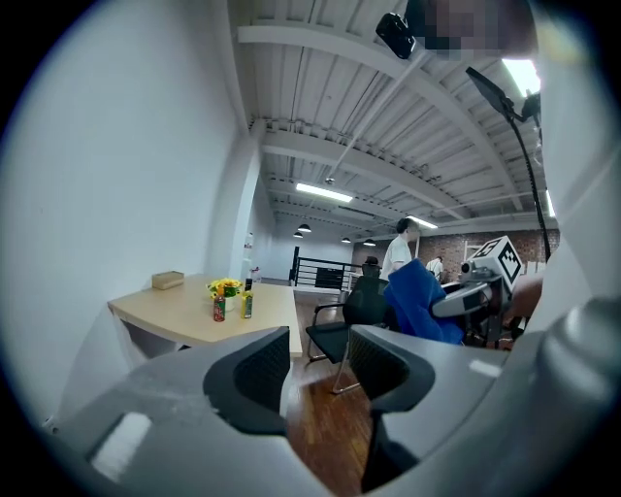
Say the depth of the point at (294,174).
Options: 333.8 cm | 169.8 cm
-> 333.8 cm
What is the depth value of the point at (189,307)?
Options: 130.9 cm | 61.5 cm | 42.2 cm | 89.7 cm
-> 61.5 cm
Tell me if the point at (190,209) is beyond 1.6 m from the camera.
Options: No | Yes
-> No
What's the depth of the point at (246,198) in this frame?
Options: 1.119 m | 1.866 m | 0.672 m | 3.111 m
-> 1.866 m
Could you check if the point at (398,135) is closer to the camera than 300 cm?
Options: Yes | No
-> Yes
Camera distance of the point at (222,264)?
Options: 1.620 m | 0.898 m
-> 1.620 m
